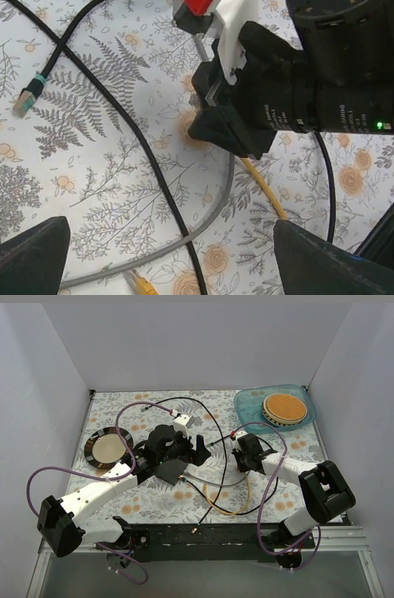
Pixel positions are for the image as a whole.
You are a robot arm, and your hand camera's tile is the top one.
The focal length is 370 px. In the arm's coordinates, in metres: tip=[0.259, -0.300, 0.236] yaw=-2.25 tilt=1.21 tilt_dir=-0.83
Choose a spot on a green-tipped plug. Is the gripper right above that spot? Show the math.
Green-tipped plug: pixel (24, 101)
Where the gripper would land: (85, 269)
Gap right in the image ~ -0.070 m
Gap up in the image ~ 0.147 m
Image right, in the arm's axes = (cos(yaw), sin(yaw)) = (cos(-2.25), sin(-2.25)) = (-0.628, -0.778)
Image up, in the arm's axes = (-sin(yaw), cos(yaw)) = (0.778, -0.628)
Move = gap right * image right + gap up * image up = -0.070 * (-0.628, -0.778) + 0.147 * (0.778, -0.628) = (0.158, -0.038) m
Goal = tip + move = (0.259, -0.300) + (0.158, -0.038) = (0.417, -0.338) m
Length of the move = sqrt(0.158**2 + (-0.038)**2) = 0.163 m
Lined up (within 0.02 m)? 0.163 >= 0.02, so no
